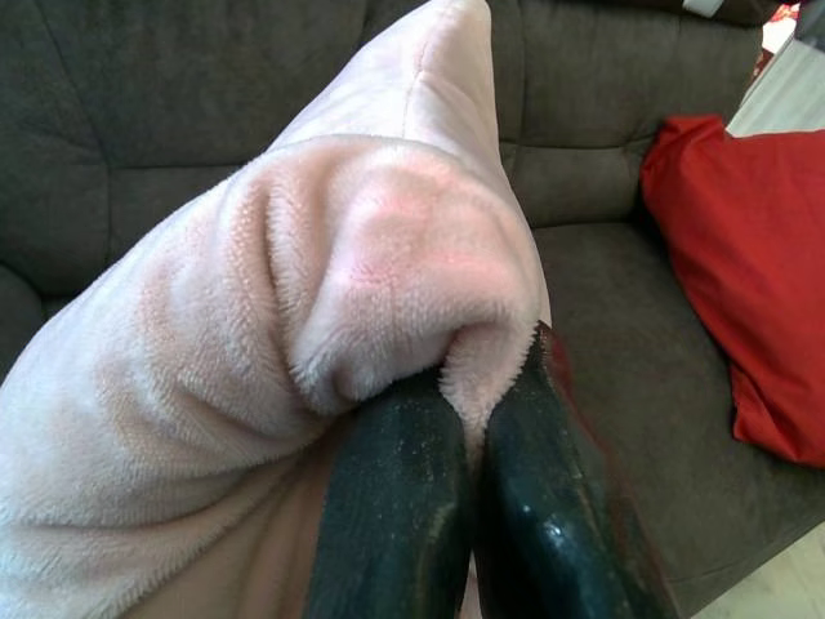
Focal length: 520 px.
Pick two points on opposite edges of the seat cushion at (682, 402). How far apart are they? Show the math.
Physical span ≈ 48.9 cm
Opposite edges: (593, 225), (762, 561)
Apparent span = √((762 - 593)² + (561 - 225)²) = 376 px
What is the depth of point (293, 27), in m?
0.503
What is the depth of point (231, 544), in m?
0.087
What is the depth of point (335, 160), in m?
0.073
